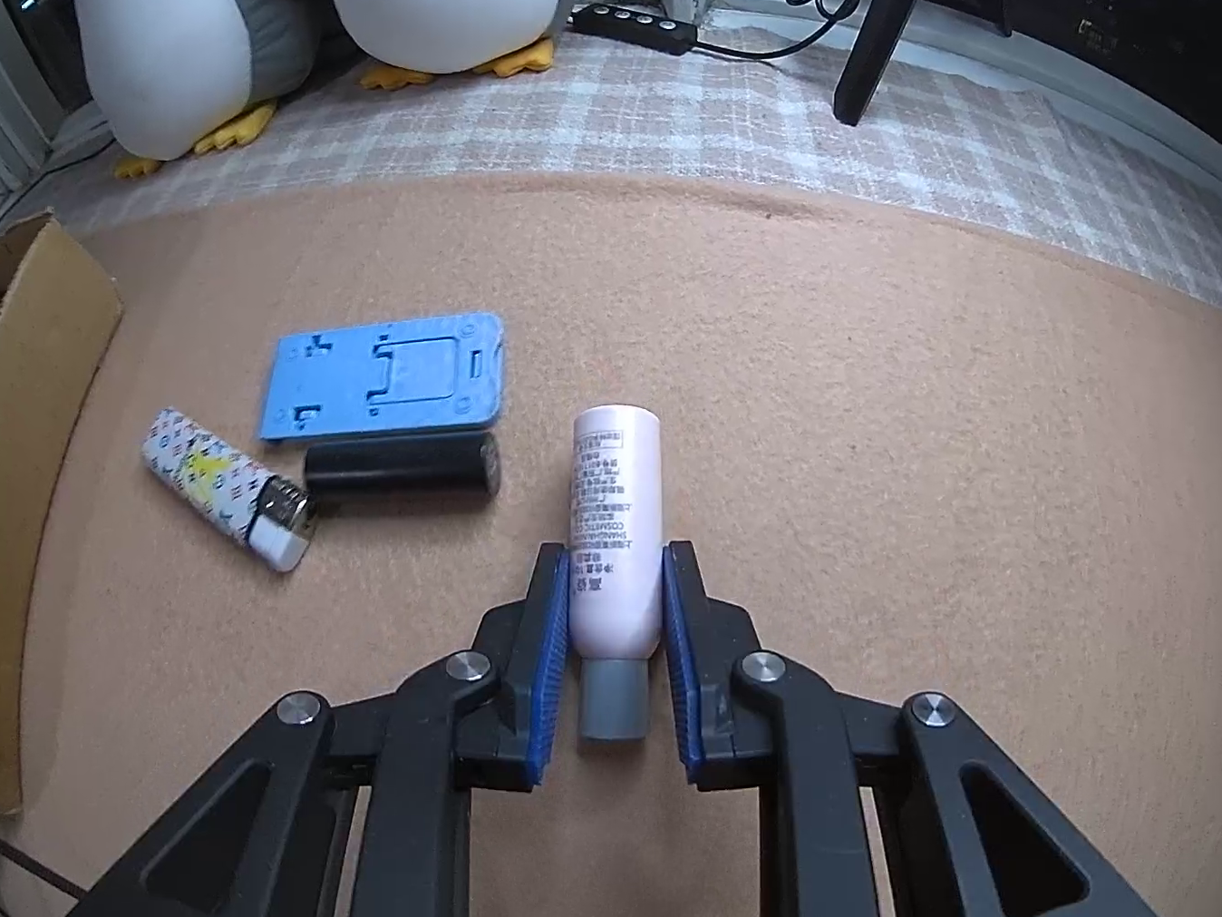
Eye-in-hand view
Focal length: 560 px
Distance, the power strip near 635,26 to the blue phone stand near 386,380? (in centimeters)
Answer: Looks like 22.4 centimeters.
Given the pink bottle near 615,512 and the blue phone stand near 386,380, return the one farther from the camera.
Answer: That would be the blue phone stand.
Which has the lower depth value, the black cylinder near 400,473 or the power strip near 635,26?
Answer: The black cylinder, I think.
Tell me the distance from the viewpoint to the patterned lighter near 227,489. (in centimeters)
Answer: It's 13.3 centimeters away.
